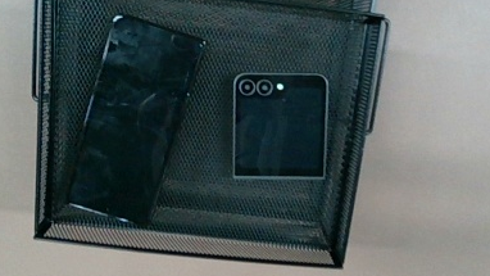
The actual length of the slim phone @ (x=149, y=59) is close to 15.9 centimetres.
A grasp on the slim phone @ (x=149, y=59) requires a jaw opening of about 7.0 centimetres.
